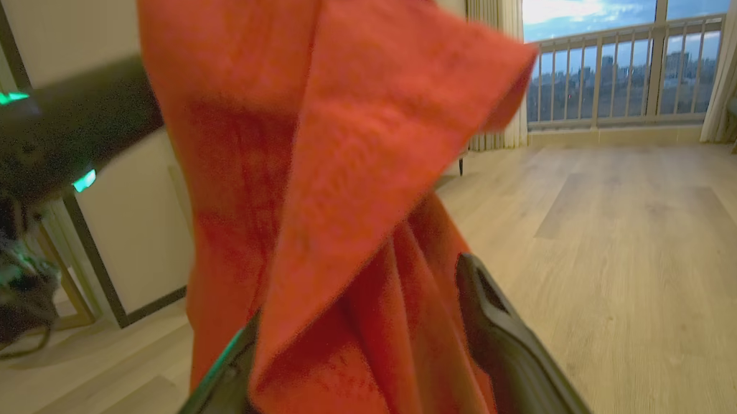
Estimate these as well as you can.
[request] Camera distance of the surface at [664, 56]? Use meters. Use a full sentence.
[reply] From the viewpoint of this photo, the surface at [664, 56] is 3.02 meters away.
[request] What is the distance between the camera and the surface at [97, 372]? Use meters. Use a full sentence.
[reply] From the viewpoint of this photo, the surface at [97, 372] is 1.02 meters away.
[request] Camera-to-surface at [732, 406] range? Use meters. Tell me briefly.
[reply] The surface at [732, 406] is at a depth of 0.63 meters.
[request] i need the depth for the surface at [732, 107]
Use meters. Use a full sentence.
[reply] The estimated depth of the surface at [732, 107] from the camera is 2.48 meters.
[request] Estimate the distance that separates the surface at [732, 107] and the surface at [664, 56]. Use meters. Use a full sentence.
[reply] A straight line from the surface at [732, 107] to the surface at [664, 56] would be 0.81 meters long.
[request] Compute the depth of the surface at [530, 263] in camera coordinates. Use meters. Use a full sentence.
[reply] The z-distance from the camera to the surface at [530, 263] is 1.30 meters.
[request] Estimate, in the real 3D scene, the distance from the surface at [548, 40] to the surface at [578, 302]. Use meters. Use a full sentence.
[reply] The 3D distance between the surface at [548, 40] and the surface at [578, 302] comes to 3.16 meters.
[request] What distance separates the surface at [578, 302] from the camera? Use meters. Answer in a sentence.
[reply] The distance between the camera and the surface at [578, 302] comes out to 1.04 meters.
